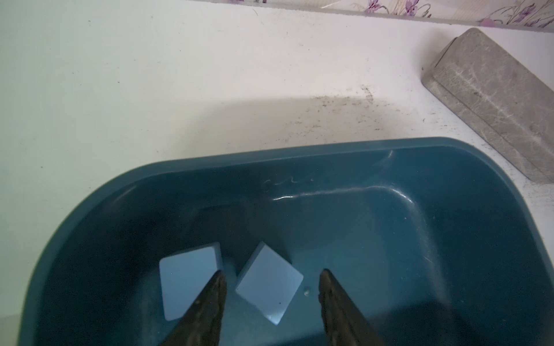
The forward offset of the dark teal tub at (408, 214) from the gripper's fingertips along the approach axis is 0.071 m.
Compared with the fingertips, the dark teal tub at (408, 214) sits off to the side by 0.116 m right.
